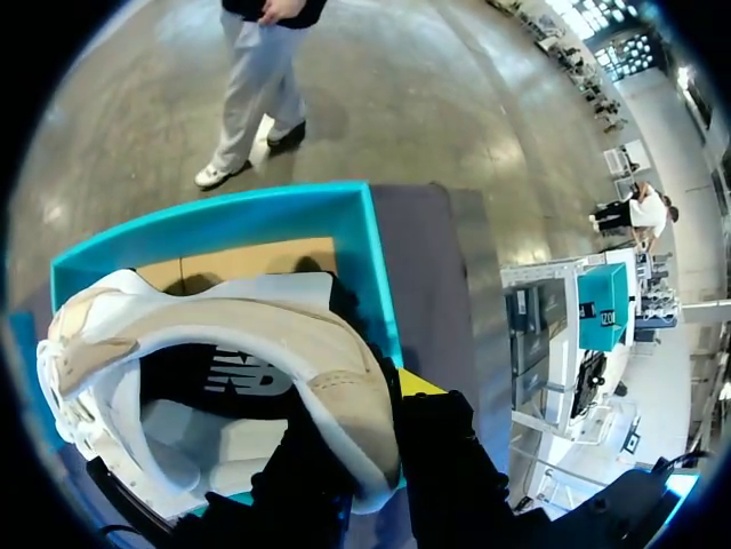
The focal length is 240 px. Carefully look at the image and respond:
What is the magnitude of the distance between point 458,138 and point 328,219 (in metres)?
1.70

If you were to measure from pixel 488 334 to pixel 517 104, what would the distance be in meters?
3.12

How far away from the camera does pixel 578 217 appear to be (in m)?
2.26

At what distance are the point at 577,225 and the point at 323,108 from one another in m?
3.01

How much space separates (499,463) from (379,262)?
0.63m

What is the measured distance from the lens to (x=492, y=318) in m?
0.42

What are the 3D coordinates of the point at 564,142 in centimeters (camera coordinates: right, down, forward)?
(285.8, -216.4, 245.6)

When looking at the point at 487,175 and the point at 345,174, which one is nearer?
the point at 345,174

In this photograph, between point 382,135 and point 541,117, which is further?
point 541,117

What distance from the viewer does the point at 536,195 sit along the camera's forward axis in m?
1.83

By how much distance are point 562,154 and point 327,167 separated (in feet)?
10.76

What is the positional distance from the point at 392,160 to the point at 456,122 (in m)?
0.78

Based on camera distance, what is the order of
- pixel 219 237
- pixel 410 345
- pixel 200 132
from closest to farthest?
pixel 219 237
pixel 410 345
pixel 200 132

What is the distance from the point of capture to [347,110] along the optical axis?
1.17 metres

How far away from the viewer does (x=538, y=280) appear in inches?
35.75

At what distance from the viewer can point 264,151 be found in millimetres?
988

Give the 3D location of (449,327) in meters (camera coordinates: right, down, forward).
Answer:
(0.110, 0.075, 0.375)

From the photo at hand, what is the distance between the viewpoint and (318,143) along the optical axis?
1096 millimetres

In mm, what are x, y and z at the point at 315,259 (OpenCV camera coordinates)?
(-84, -28, 297)

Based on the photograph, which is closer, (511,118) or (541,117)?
(511,118)

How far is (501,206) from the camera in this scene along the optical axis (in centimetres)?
158.9

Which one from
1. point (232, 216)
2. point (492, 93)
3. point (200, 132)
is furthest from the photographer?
point (492, 93)

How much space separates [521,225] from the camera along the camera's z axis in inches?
65.88
